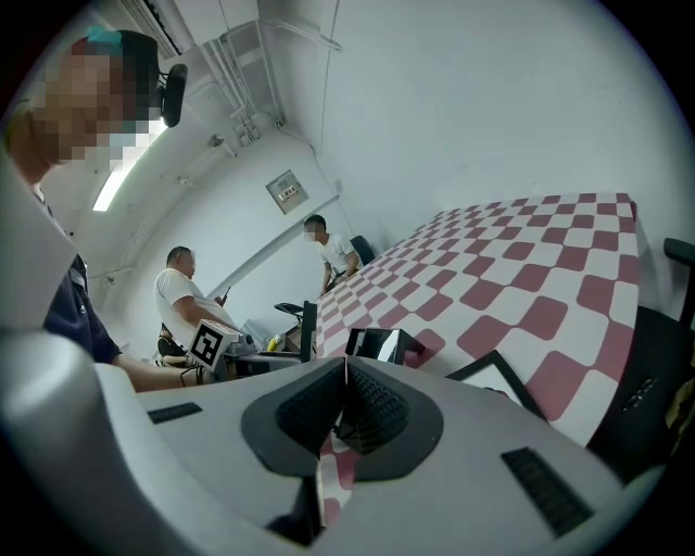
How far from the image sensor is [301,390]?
6.9 centimetres

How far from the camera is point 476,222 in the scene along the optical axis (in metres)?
0.561

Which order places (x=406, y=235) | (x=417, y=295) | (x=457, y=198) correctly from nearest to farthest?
(x=417, y=295), (x=457, y=198), (x=406, y=235)

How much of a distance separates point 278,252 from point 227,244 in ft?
2.814

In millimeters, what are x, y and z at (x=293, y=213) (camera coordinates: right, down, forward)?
(-828, -967, 2366)

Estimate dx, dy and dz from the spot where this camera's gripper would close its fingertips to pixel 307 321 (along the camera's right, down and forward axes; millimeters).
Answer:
(-59, 23, 155)

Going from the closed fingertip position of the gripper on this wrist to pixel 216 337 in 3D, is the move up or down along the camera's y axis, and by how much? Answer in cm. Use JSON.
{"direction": "down", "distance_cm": 4.1}

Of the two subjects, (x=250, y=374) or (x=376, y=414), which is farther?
(x=250, y=374)

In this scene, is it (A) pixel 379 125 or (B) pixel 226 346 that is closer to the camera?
(B) pixel 226 346

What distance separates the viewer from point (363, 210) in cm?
216.2

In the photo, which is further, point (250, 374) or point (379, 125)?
point (379, 125)

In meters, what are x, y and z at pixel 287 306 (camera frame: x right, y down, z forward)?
(-0.585, 0.297, 1.522)

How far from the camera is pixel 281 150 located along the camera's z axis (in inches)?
82.92

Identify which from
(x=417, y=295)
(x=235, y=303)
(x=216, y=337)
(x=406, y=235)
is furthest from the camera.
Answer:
(x=235, y=303)

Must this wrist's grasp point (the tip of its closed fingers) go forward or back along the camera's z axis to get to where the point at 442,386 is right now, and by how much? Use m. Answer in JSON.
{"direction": "back", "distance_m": 0.039}

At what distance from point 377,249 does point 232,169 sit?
2.688 meters

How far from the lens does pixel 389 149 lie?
0.978m

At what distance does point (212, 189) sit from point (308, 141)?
1.721m

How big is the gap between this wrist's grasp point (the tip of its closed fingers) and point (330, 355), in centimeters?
37.4

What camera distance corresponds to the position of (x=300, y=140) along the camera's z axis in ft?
6.921

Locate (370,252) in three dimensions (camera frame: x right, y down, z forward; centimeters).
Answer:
(28.1, -28.8, 196.3)

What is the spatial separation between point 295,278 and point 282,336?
3.955 ft

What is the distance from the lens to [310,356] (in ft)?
0.812

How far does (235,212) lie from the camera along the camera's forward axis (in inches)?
85.96

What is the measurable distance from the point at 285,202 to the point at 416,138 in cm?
210.7

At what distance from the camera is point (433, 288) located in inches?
16.40

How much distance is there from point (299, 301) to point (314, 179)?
6.544 ft
